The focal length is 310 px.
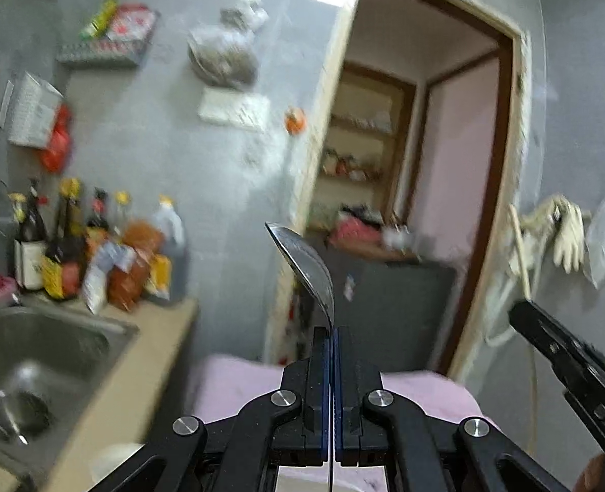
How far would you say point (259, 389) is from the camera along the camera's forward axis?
1.483 ft

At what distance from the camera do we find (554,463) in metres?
0.539

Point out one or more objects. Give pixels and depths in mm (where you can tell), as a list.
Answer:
- shiny metal spoon (308,264)
- brown-framed doorway (427,167): 1811 mm
- stainless steel sink (15,360)

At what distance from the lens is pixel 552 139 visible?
0.829 meters

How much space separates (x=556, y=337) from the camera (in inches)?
4.80

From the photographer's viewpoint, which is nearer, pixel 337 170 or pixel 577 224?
pixel 577 224

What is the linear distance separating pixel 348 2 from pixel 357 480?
1102mm

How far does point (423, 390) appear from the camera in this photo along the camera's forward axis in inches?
19.88

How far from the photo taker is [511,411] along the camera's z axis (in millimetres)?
811

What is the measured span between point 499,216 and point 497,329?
414 millimetres

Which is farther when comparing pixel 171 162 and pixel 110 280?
pixel 171 162

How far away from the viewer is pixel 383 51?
1.889 metres

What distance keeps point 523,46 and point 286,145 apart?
3.456 ft

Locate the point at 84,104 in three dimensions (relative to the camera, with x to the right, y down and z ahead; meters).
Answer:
(-0.618, -0.398, 0.653)

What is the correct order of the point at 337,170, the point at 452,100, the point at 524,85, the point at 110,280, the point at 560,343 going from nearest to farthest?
the point at 560,343 < the point at 110,280 < the point at 524,85 < the point at 452,100 < the point at 337,170

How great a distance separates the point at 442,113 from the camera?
168.6 cm

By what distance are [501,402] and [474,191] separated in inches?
37.75

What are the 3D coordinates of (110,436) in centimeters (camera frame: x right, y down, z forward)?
(-23.8, 22.4, 27.2)
